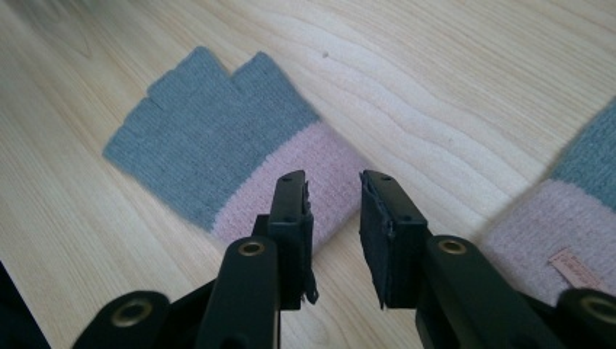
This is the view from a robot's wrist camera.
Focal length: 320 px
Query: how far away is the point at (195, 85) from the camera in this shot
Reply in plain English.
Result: The depth of the point at (195, 85) is 20.2 centimetres.
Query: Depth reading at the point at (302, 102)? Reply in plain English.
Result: The depth at the point at (302, 102) is 18.5 centimetres.
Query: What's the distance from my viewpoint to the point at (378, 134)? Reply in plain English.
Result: Looking through the camera, the point at (378, 134) is about 18.0 centimetres away.
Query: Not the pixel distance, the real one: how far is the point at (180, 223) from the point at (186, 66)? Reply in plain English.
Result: The distance of the point at (180, 223) from the point at (186, 66) is about 10.3 centimetres.
